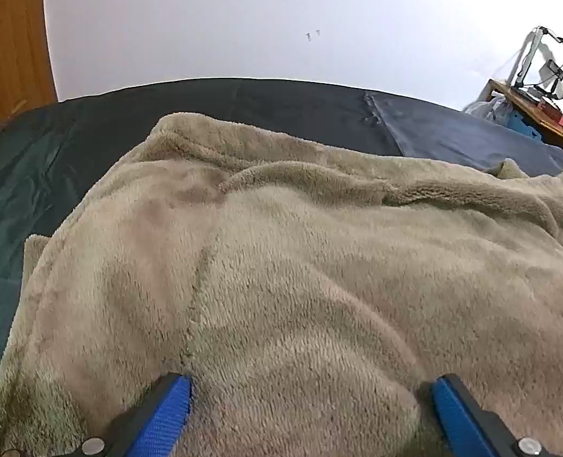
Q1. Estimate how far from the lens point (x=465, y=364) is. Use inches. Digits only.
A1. 4.1

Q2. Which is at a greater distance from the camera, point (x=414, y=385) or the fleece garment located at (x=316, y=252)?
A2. fleece garment located at (x=316, y=252)

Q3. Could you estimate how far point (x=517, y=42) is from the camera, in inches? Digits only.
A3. 46.9

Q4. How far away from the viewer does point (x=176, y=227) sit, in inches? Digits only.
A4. 6.1

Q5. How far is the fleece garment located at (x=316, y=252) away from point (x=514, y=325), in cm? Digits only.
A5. 9.5

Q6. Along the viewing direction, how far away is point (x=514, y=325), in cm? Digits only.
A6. 11.2

